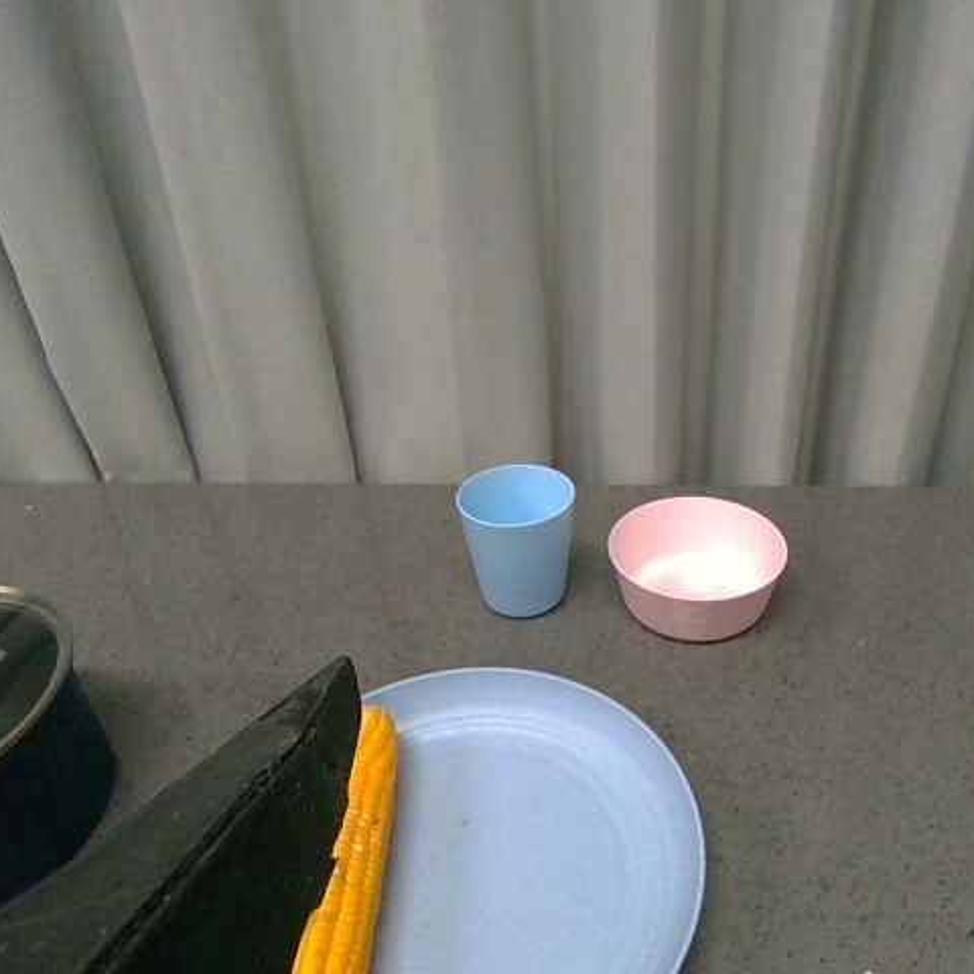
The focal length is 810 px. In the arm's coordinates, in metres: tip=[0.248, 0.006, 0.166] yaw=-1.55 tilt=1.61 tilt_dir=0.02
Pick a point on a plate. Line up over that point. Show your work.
Plate: at (548, 830)
Going straight down, the gripper lands: below the image
Gap right in the image ≈ -0.045 m
Gap up in the image ≈ 0.197 m
Image right, in the arm's axes = (cos(yaw), sin(yaw)) = (cos(-1.55), sin(-1.55)) = (0.021, -1.000)
Image up, in the arm's axes = (-sin(yaw), cos(yaw)) = (1.000, 0.021)
Move = gap right × image right + gap up × image up = -0.045 × (0.021, -1.000) + 0.197 × (1.000, 0.021) = (0.196, 0.049) m
Goal = tip + move = (0.248, 0.006) + (0.196, 0.049) = (0.444, 0.055) m
Length of the move = √(0.196² + 0.049²) = 0.202 m
Lined up before moving (within 0.02 m)? 0.202 ≥ 0.02, so no
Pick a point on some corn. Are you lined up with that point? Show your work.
Corn: at (335, 944)
Going straight down, the gripper lands: below the image
Gap right in the image ≈ -0.121 m
Gap up in the image ≈ 0.117 m
Image right, in the arm's axes = (cos(yaw), sin(yaw)) = (cos(-1.55), sin(-1.55)) = (0.021, -1.000)
Image up, in the arm's axes = (-sin(yaw), cos(yaw)) = (1.000, 0.021)
Move = gap right × image right + gap up × image up = -0.121 × (0.021, -1.000) + 0.117 × (1.000, 0.021) = (0.114, 0.123) m
Goal = tip + move = (0.248, 0.006) + (0.114, 0.123) = (0.362, 0.129) m
Length of the move = √(0.114² + 0.123²) = 0.168 m
Lined up (within 0.02 m)? 0.168 ≥ 0.02, so no
